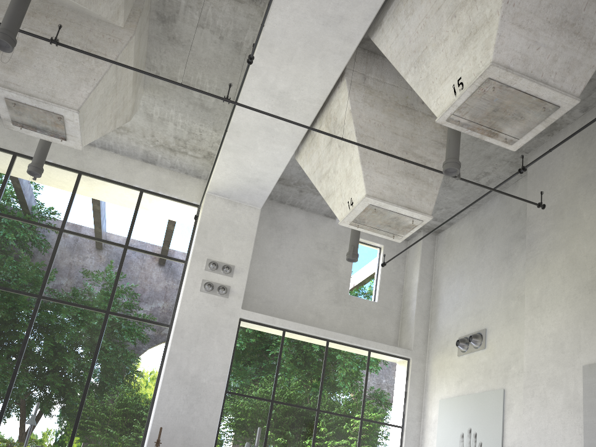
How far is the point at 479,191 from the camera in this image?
1299 cm

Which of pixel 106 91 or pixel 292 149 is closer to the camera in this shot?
pixel 106 91

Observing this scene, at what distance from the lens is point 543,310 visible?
9524mm

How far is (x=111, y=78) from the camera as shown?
857 centimetres

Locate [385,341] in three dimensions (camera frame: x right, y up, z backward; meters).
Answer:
(2.39, -3.19, -14.38)

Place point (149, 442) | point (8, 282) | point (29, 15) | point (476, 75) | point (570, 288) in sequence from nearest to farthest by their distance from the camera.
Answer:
point (476, 75), point (29, 15), point (570, 288), point (149, 442), point (8, 282)

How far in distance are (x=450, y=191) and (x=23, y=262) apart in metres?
19.6

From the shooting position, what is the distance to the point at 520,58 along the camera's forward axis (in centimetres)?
613

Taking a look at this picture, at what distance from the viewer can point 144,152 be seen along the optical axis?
1386 cm

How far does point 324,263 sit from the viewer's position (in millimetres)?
14715

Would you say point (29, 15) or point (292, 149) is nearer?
point (29, 15)

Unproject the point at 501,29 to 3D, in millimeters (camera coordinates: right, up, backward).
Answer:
(2146, 2009, -6033)

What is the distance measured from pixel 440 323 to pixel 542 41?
8.78 m

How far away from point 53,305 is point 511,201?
19998mm

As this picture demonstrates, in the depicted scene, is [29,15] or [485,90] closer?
[485,90]

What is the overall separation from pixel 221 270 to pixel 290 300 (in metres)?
2.16

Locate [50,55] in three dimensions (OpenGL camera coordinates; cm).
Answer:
(-349, 234, -809)

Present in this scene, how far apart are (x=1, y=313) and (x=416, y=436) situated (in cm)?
1755

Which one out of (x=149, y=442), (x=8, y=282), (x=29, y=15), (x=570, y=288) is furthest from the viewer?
(x=8, y=282)

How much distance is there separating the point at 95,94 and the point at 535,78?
591cm

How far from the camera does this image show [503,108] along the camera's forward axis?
660 centimetres

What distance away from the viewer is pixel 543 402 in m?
8.75

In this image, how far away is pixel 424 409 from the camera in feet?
42.8
